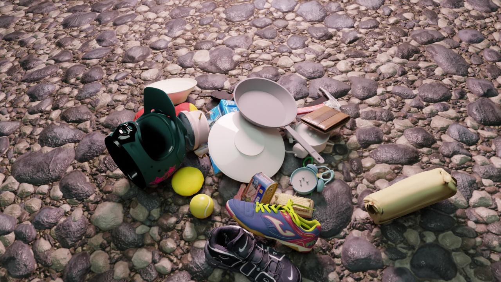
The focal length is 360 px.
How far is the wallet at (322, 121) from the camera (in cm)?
107.8
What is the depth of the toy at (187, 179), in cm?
103.7
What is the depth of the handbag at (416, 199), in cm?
89.8
